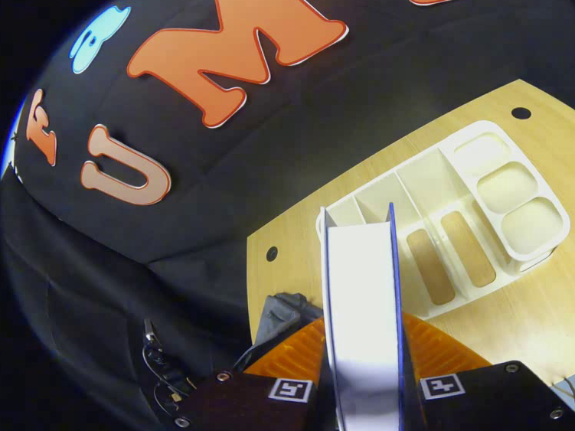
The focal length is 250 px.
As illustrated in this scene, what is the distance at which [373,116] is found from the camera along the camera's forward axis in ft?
1.642

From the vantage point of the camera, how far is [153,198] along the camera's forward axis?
0.660m

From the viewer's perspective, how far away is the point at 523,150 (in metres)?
0.309

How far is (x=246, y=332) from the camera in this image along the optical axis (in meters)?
1.048

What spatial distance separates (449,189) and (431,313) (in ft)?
0.849

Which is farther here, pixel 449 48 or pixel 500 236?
pixel 449 48

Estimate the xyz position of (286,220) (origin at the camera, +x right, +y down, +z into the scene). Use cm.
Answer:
(-0.3, 2.0, 79.5)

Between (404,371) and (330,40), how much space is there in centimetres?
49.5

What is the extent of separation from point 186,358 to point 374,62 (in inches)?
52.43

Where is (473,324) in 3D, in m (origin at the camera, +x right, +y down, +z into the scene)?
(0.286, 0.211, 0.276)

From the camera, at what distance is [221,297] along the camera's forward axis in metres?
0.999

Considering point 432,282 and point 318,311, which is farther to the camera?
point 318,311

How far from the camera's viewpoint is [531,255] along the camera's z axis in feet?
0.574

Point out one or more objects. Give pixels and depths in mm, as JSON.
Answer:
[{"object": "bookshelf", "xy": [463, 217], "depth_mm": 373}]

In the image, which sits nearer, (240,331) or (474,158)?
(474,158)

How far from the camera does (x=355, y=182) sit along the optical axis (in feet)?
2.115

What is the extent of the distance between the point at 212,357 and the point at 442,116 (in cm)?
134.5

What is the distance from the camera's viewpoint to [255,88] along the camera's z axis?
41.7cm
